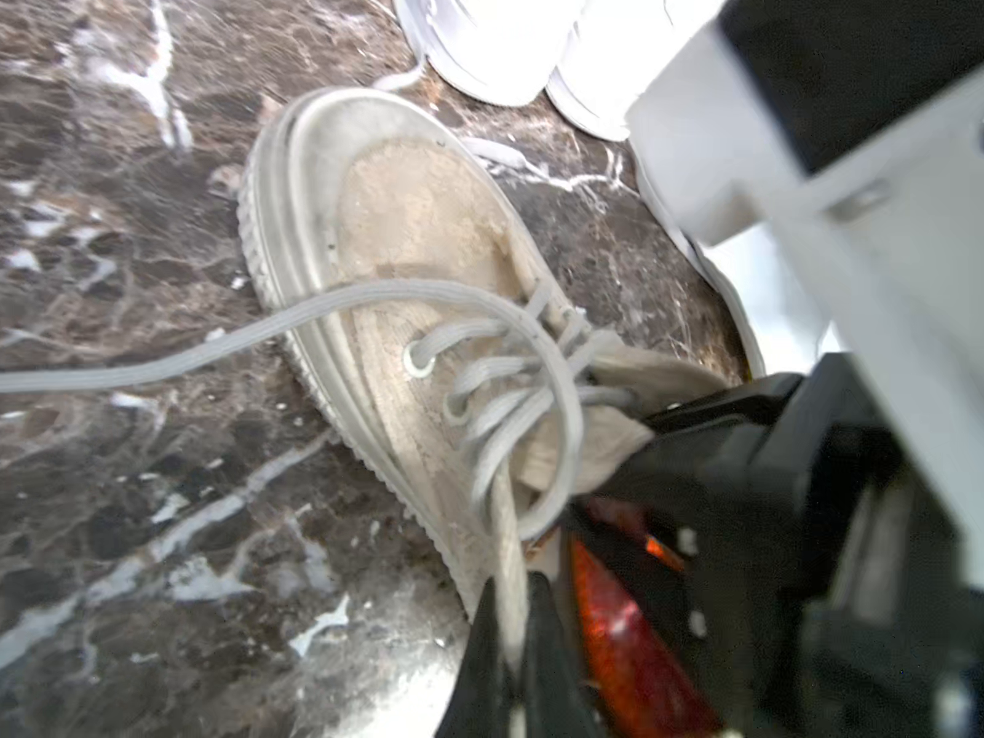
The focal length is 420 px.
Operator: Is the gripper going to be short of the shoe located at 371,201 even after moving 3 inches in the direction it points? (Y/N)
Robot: N
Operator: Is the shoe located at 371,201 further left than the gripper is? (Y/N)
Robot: Y
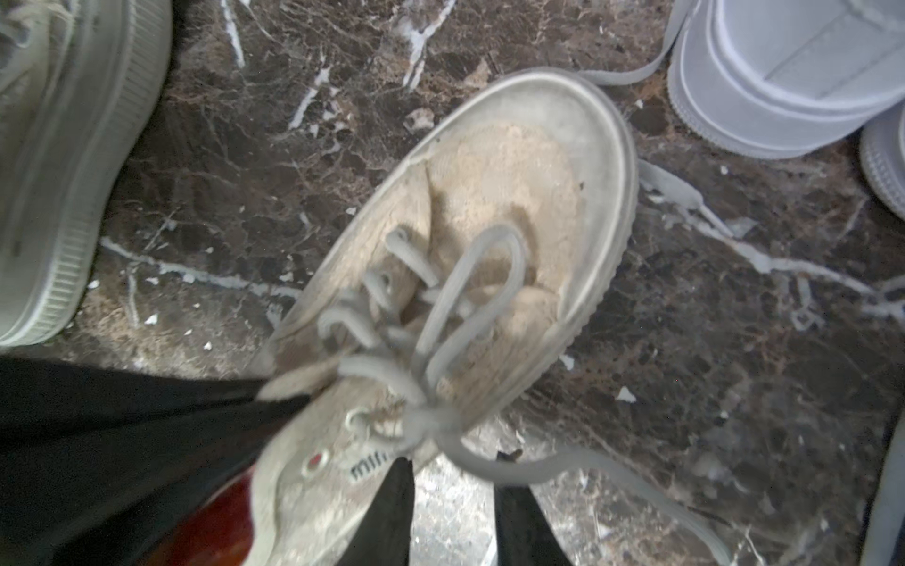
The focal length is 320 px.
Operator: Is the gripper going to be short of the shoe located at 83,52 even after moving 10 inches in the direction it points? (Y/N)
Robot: N
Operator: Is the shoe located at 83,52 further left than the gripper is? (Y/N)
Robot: Y
